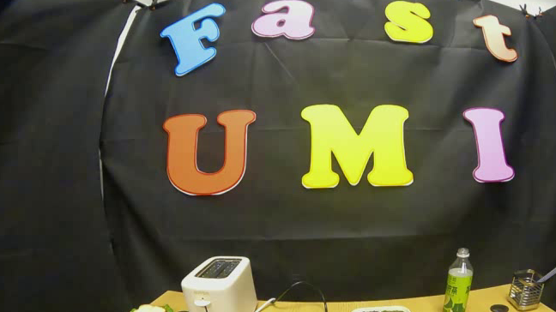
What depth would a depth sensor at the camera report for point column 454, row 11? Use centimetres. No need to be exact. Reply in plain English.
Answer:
Estimated at 84 cm.
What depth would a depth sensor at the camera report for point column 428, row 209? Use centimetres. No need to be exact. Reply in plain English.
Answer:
Estimated at 73 cm.
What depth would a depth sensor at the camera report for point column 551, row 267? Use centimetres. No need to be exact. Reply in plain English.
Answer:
Estimated at 54 cm.
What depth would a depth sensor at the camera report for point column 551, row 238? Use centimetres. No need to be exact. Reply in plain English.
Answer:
Estimated at 59 cm.
